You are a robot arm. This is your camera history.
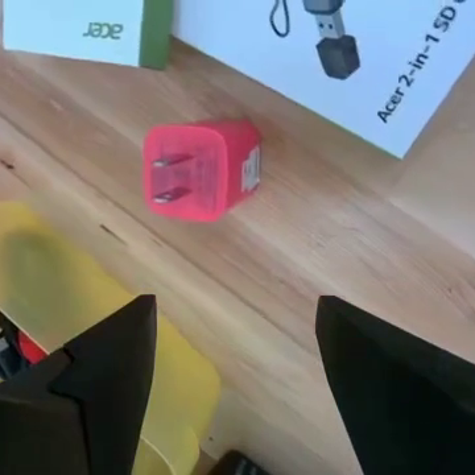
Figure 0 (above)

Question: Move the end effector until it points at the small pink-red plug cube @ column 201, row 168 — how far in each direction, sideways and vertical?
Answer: The move is 10 millimetres to the left and 28 millimetres up.

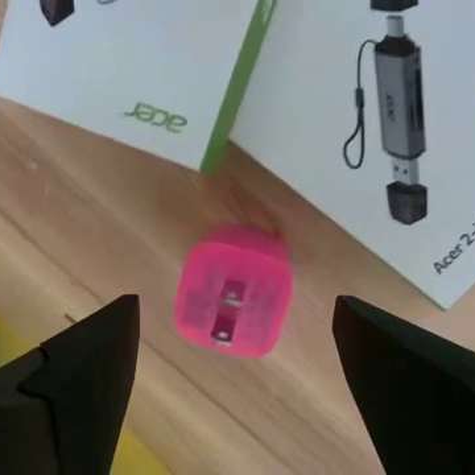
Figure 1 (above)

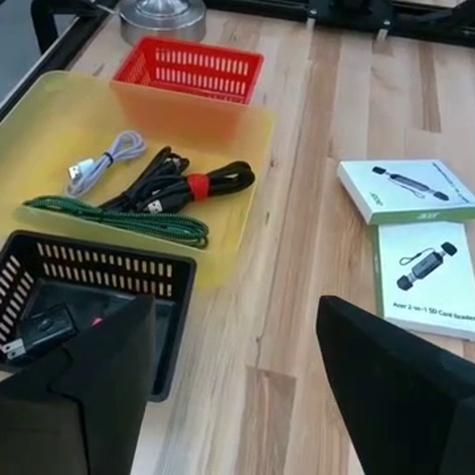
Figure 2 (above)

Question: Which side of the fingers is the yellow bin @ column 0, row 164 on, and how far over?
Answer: Probably 205 millimetres to the left.

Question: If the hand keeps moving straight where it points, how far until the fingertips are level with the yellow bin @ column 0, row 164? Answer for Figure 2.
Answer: Close to 316 millimetres.

